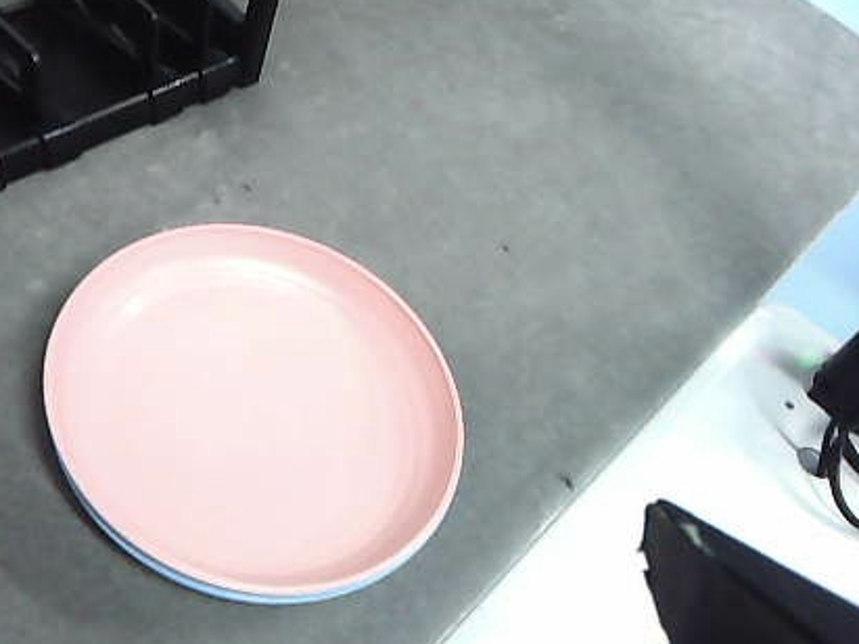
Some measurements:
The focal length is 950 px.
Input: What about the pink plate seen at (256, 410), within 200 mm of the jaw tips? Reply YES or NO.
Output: NO
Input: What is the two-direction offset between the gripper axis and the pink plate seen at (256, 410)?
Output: left: 19 mm, down: 144 mm
